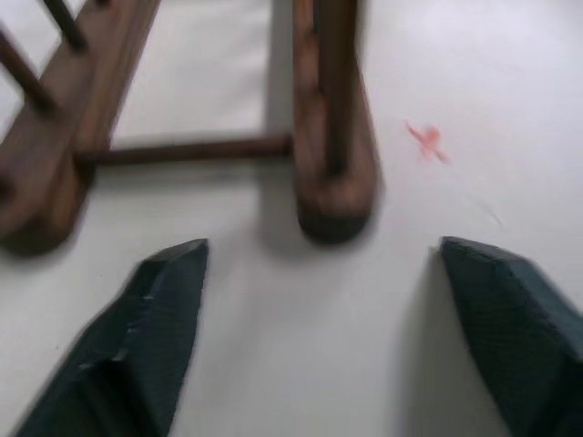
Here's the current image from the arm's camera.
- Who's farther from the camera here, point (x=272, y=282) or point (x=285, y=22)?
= point (x=285, y=22)
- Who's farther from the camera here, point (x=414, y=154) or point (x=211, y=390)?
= point (x=414, y=154)
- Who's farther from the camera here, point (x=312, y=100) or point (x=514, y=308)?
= point (x=312, y=100)
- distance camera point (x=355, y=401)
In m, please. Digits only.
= 0.082
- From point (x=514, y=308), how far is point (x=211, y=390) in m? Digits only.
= 0.068
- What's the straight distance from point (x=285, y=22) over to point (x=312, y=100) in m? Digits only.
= 0.085
